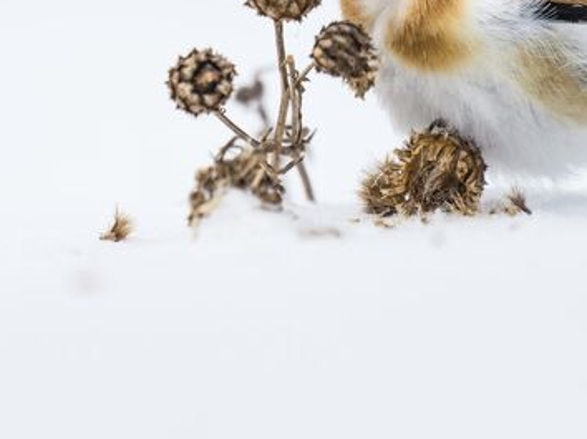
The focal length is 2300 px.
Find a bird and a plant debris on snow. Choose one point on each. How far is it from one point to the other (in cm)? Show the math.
Bird: pixel (539, 24), depth ≈ 44.4 cm
Plant debris on snow: pixel (426, 176), depth ≈ 45.1 cm
Gap across the image ≈ 3.7 cm
Depth gap = 45.1 - 44.4 = 0.7 cm
Distance = √(gap across the image² + depth gap²) = √(3.7² + 0.7²) = 3.8 cm
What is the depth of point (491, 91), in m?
0.448
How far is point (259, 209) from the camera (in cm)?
43.9
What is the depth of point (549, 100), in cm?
44.9
